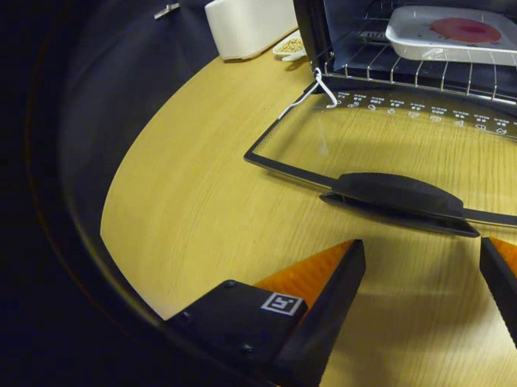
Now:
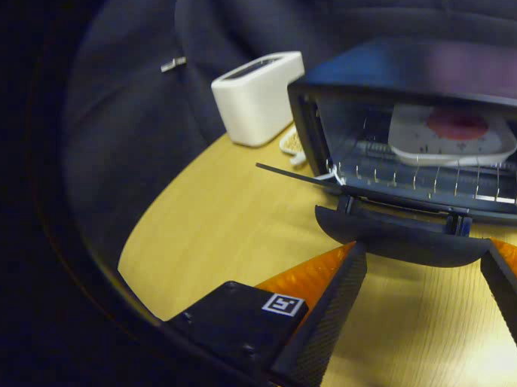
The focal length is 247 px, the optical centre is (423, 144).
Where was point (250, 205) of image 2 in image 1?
[231, 121]
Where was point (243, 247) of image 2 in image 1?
[217, 165]
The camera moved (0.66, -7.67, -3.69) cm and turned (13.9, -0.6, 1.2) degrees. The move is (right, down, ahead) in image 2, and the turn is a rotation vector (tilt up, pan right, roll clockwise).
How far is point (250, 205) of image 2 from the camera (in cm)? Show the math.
In image 1: (231, 121)
Lens distortion: too large to triangulate
Estimated depth ≈ 30.7 cm
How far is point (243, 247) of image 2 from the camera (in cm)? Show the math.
In image 1: (217, 165)
Lens distortion: too large to triangulate
Estimated depth ≈ 24.3 cm
